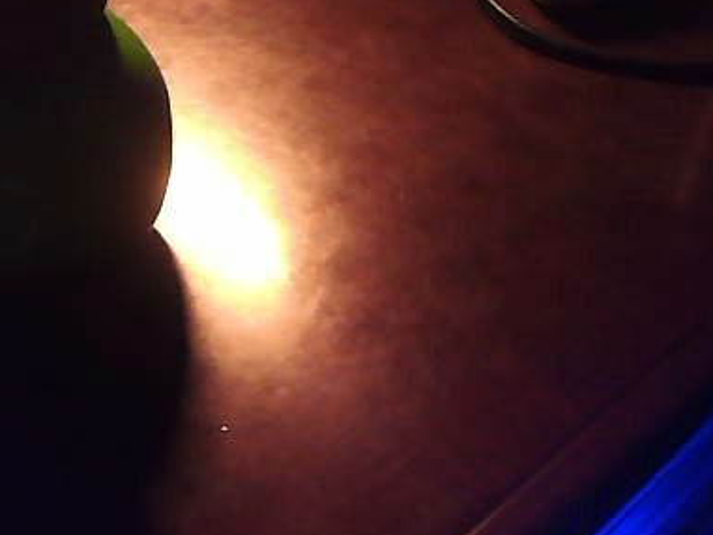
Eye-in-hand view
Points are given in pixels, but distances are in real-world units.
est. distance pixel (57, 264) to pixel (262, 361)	60 mm
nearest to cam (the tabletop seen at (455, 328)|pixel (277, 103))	the tabletop seen at (455, 328)
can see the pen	no
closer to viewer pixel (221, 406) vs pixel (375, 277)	pixel (221, 406)
